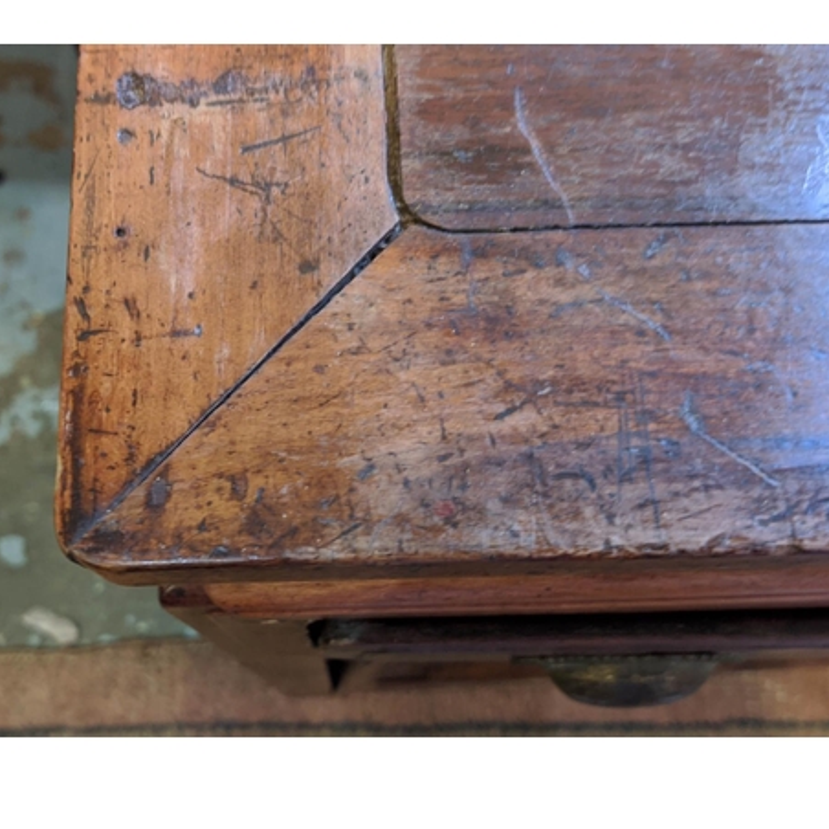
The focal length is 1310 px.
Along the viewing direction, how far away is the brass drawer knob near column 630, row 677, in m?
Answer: 0.55m
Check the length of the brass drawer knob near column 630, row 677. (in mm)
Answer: 75mm
